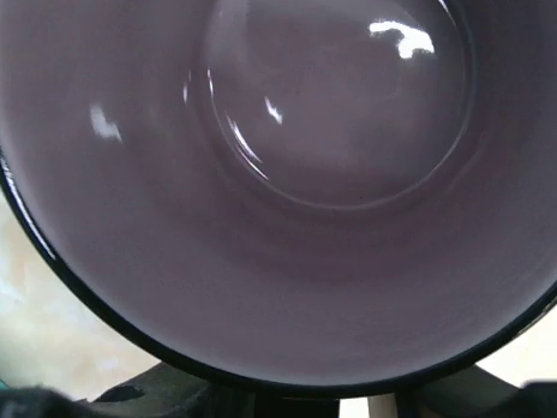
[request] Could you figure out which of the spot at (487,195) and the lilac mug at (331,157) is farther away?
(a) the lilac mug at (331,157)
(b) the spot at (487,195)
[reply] (a)
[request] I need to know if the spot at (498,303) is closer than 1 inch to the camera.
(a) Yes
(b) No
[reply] (b)
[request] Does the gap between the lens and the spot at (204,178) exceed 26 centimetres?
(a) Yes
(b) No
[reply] (b)
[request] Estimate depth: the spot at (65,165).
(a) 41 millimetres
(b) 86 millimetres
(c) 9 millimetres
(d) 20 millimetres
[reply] (b)
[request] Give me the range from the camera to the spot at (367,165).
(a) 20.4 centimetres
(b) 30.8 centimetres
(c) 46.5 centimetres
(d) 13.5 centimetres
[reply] (d)
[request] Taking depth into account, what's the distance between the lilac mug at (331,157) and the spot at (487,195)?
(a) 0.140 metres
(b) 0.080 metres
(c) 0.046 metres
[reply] (c)
